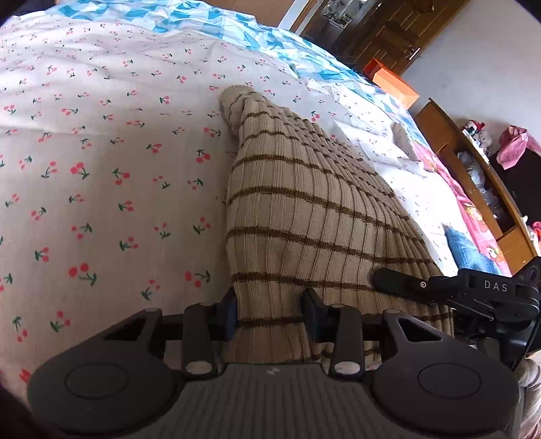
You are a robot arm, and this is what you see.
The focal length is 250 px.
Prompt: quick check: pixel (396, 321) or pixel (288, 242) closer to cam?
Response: The nearer to the camera, of pixel (396, 321) and pixel (288, 242), is pixel (396, 321).

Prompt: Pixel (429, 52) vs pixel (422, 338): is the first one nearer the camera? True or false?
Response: False

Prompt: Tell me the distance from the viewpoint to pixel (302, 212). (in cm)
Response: Measured from the camera, pixel (302, 212) is 15.3 cm away.

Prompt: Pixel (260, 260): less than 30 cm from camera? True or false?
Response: True

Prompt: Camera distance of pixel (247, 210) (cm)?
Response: From the lens, pixel (247, 210) is about 14.8 cm away.

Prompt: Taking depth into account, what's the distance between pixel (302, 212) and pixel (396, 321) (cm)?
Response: The 3D distance between pixel (302, 212) and pixel (396, 321) comes to 8.9 cm.

